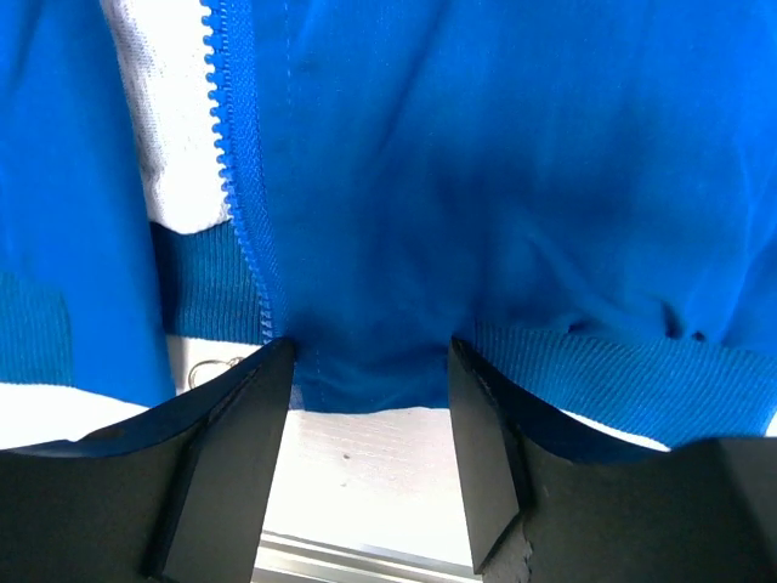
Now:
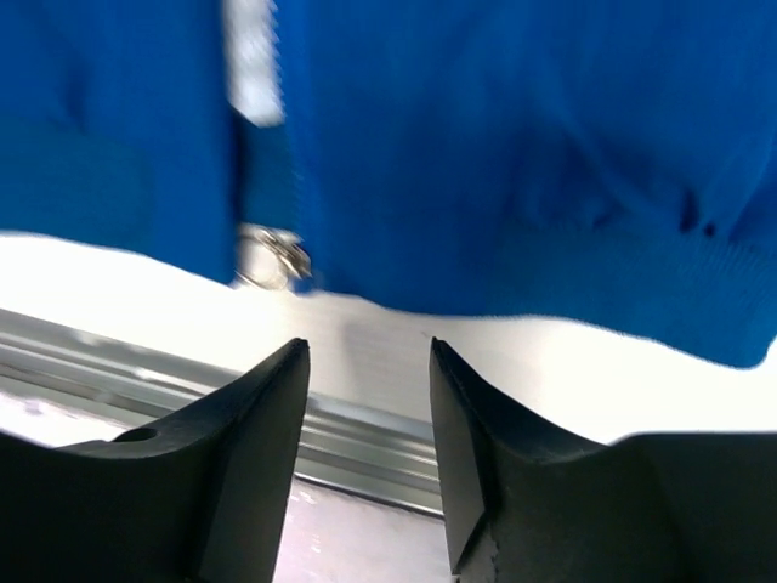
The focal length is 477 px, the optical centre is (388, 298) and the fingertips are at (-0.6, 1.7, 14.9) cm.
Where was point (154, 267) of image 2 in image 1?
[84, 399]
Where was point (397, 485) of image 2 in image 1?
out of view
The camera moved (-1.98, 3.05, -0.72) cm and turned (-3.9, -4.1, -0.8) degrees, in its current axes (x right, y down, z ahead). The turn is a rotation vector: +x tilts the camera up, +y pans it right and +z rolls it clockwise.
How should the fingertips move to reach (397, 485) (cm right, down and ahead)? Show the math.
In image 1: out of view, so can't triangulate
Depth ≈ 21.6 cm
Right of the camera = (x - centre x) * depth / focal length = (397 - 388) * 21.6 / 477 = 0.4 cm
Down from the camera = (y - centre y) * depth / focal length = (485 - 298) * 21.6 / 477 = 8.5 cm
From the fingertips = (right, down, depth) - fingertips = (0.4, 8.5, 21.6) - (-0.6, 1.7, 14.9) = (1.0, 6.8, 6.7) cm
Between the fingers? no
